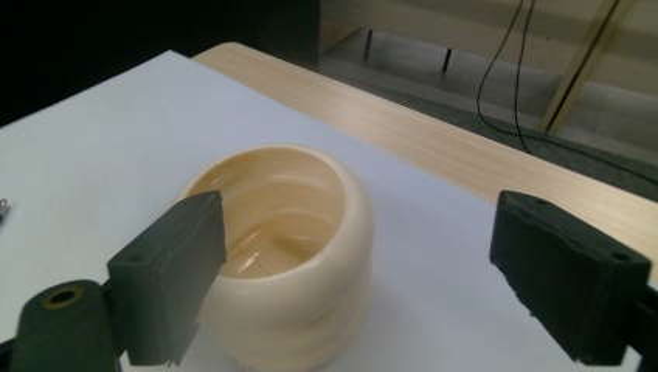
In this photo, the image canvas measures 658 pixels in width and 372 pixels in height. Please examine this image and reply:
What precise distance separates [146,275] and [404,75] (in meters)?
1.75

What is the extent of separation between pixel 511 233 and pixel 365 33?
83.57 inches

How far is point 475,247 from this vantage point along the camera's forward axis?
24.5 cm

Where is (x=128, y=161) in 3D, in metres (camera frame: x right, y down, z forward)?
(-0.197, -0.023, 0.330)

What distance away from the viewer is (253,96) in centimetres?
39.5

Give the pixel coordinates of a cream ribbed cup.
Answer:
(295,256)

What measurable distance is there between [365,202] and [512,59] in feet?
4.27

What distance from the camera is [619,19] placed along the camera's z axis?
0.98 meters

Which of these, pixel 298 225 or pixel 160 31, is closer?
pixel 298 225

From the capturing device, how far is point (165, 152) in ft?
1.10

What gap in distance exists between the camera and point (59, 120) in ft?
1.27

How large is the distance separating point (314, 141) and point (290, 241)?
130 millimetres

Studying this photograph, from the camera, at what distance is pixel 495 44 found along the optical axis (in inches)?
47.15

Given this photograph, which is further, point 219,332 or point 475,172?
point 475,172

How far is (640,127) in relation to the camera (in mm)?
1301

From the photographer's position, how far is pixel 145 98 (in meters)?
0.41

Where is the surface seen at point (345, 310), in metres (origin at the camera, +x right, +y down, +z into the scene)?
(0.008, 0.061, 0.163)
